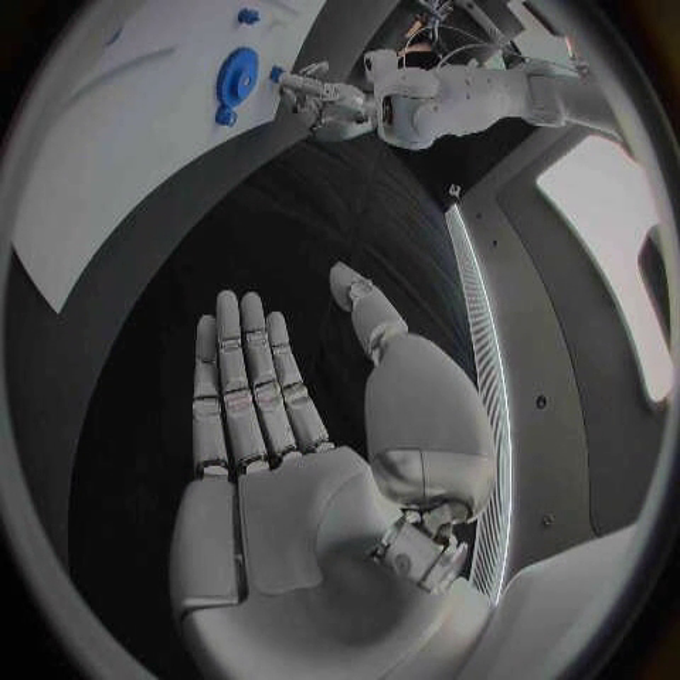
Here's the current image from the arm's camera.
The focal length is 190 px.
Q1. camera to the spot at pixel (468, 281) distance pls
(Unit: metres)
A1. 1.806 m

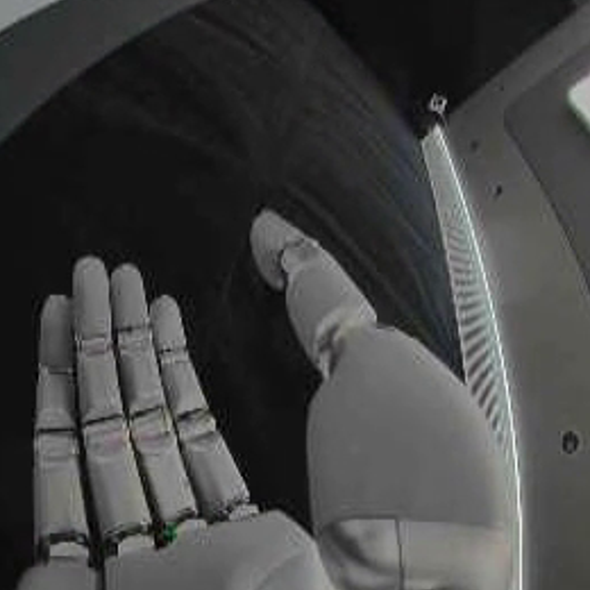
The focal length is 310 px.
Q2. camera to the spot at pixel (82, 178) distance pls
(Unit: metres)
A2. 0.520 m

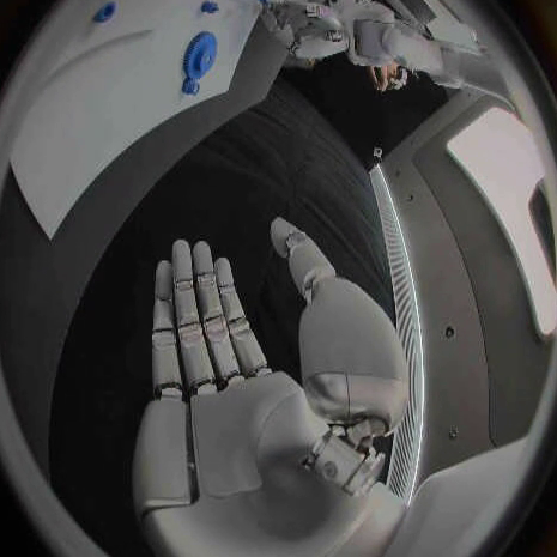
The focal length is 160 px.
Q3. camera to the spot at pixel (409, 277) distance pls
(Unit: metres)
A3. 1.386 m

